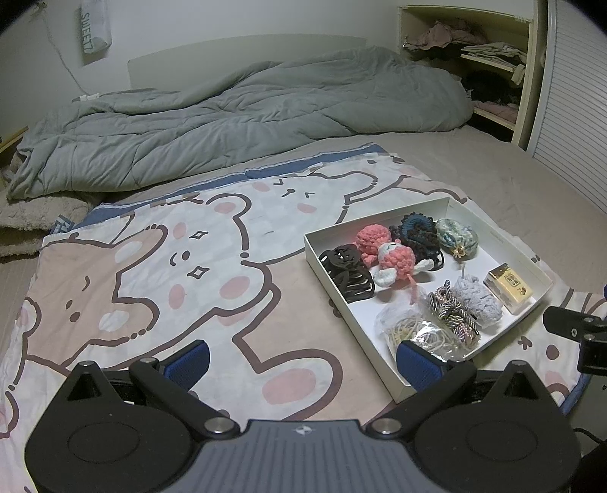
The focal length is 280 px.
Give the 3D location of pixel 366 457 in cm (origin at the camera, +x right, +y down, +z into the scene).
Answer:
(1.3, 3.8, 5.0)

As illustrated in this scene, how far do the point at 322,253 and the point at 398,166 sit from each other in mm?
420

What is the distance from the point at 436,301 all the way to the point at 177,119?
36.49 inches

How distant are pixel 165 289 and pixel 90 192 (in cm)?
52.7

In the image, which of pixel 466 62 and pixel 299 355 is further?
pixel 466 62

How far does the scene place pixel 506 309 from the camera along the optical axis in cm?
35.2

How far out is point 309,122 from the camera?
812 mm

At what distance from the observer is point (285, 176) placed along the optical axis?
652 millimetres

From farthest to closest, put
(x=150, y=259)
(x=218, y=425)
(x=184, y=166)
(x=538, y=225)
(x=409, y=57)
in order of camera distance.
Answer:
(x=409, y=57) > (x=184, y=166) > (x=538, y=225) > (x=150, y=259) > (x=218, y=425)

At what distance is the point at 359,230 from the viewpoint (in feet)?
1.510

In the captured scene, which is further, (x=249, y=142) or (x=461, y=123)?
(x=461, y=123)

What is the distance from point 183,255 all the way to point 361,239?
0.306 meters

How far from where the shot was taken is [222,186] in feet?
2.007

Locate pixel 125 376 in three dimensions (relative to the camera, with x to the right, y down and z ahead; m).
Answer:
(-0.065, 0.036, 0.085)

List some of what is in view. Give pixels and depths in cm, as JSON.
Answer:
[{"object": "white tray", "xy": [317, 262], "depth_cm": 39.5}, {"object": "bear-print sheet", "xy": [152, 273], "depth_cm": 44.7}]

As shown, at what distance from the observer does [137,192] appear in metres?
0.697

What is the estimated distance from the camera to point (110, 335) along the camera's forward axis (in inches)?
14.04

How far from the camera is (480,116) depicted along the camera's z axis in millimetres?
990
